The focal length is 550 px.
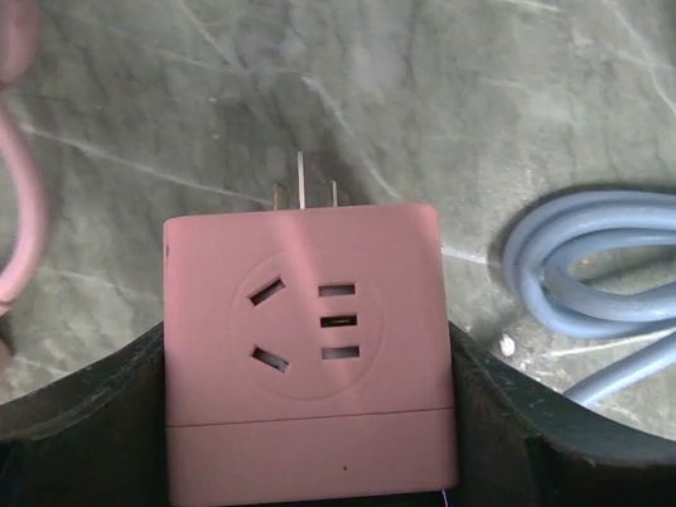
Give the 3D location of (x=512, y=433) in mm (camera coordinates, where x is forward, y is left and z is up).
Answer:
(84, -27, -28)

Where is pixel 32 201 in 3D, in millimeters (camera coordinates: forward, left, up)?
(154, 86, 15)

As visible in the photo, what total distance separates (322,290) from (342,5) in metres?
0.088

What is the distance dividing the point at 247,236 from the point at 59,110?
0.278 ft

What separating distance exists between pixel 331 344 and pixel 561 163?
4.05 inches

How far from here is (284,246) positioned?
114 millimetres

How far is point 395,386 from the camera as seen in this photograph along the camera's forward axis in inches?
4.38

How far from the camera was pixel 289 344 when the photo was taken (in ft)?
0.369

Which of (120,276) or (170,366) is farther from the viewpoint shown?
(120,276)

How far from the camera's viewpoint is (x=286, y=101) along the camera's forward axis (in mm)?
161

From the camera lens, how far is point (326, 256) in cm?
11.4

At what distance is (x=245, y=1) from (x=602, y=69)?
4.21 inches

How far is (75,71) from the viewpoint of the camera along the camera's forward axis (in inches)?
6.13

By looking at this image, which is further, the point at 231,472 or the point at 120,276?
the point at 120,276

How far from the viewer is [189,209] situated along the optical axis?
0.168 metres

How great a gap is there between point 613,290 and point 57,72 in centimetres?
18.7

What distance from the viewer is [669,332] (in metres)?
0.180

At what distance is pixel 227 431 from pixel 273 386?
13mm

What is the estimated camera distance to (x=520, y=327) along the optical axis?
0.184 meters

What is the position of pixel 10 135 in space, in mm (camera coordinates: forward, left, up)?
(149, 90, 32)
